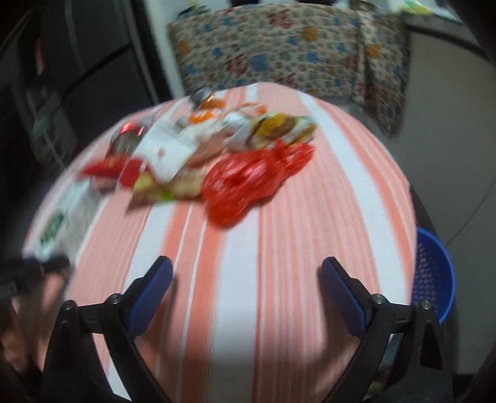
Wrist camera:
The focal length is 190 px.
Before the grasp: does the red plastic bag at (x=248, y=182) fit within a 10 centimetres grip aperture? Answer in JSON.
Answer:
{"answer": true}
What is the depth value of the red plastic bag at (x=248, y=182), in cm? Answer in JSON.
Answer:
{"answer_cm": 14.0}
